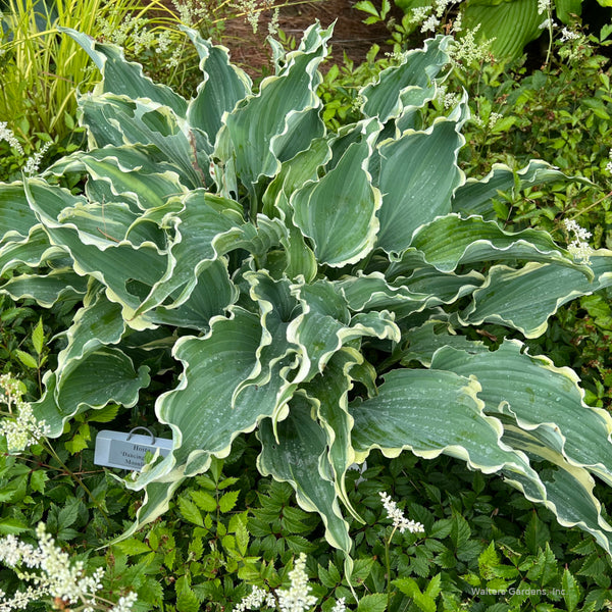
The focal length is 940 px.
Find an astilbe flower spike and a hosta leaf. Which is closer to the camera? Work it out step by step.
Astilbe flower spike: at (399, 516), depth ≈ 93.2 cm
Hosta leaf: at (432, 422), depth ≈ 106.1 cm
Comparison: 93.2 < 106.1
Answer: astilbe flower spike
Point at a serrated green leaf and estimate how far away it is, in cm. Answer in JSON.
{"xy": [570, 591], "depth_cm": 97.8}
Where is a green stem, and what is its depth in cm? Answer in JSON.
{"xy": [78, 481], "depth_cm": 115.5}
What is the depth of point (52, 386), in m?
1.119
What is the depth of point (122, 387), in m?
1.176
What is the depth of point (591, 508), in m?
1.064
